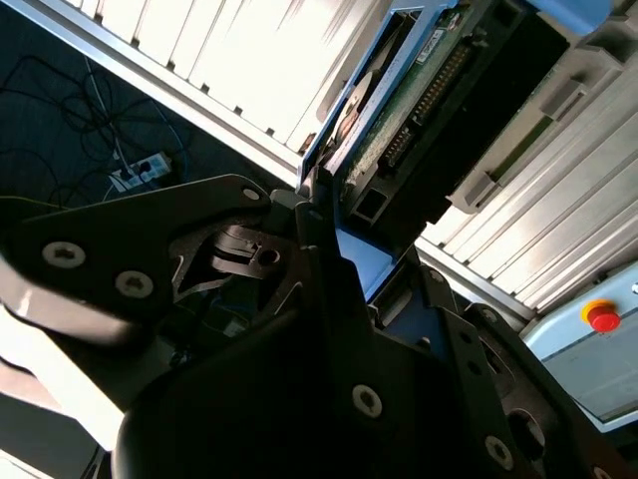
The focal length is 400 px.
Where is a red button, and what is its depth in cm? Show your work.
Location: (603, 318)
Endpoints: (603, 305), (603, 331)
Size in the image = 331 − 305 = 26 px
Actual size ≈ 2.9 cm
Distance = focal length × actual size / size in the image = 400 × 2.9 / 26 = 44.6 cm
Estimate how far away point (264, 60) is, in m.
0.39
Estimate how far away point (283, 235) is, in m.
0.11
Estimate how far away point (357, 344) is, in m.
0.08
